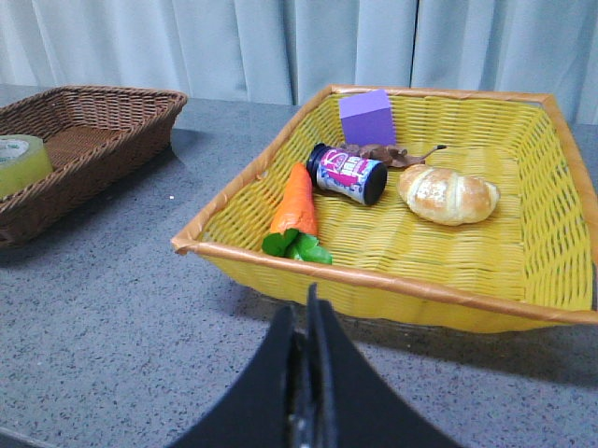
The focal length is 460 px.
Exceeds 3 cm in width: the small can?
a: Yes
b: No
Answer: a: Yes
Tell me if the croissant would slide into a 3 cm opening without touching the sides.
a: Yes
b: No
Answer: b: No
Before I do anything, I need to know how wide the purple block is.
a: 3.5 cm
b: 5.7 cm
Answer: b: 5.7 cm
